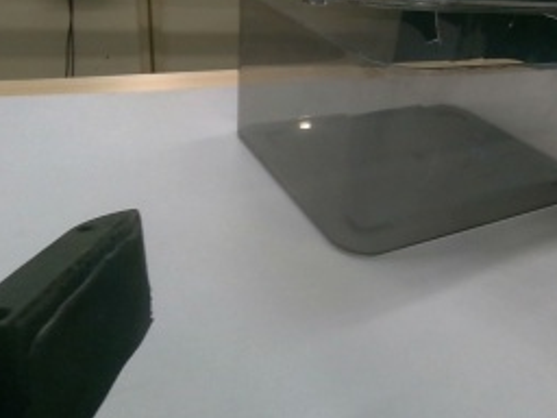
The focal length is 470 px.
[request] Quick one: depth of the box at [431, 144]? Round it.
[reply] 8 inches
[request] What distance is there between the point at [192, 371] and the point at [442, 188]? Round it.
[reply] 6 inches
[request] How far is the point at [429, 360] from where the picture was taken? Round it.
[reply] 7 inches
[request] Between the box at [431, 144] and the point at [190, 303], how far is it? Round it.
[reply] 5 inches
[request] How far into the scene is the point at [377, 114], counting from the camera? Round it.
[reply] 8 inches
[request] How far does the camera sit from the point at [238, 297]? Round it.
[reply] 8 inches
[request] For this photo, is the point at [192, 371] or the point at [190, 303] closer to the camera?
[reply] the point at [192, 371]
